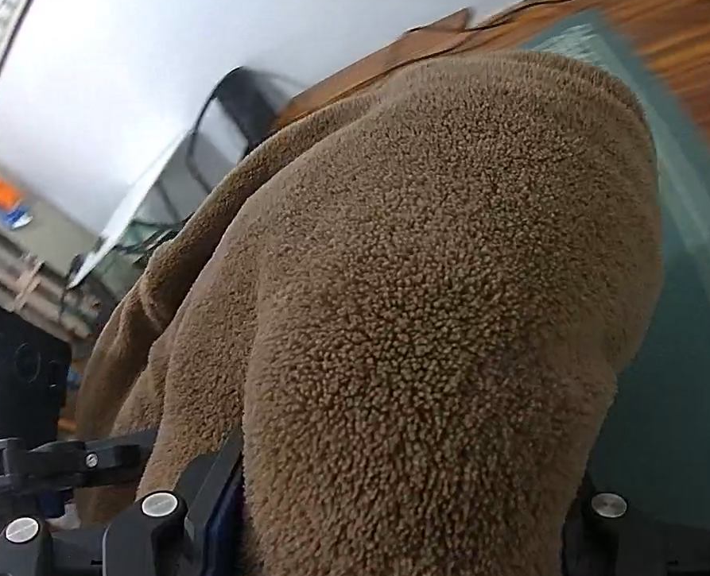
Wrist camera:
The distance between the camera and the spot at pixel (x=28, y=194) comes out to 278.3 centimetres.
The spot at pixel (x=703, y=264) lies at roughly 21.7 centimetres from the camera.
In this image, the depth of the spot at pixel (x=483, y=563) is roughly 6.4 centimetres.
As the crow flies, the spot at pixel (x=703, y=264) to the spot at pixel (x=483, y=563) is 23.5 centimetres.
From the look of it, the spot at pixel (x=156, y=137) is 237.3 centimetres from the camera.
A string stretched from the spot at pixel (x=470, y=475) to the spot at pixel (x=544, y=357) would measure 2.4 centimetres.
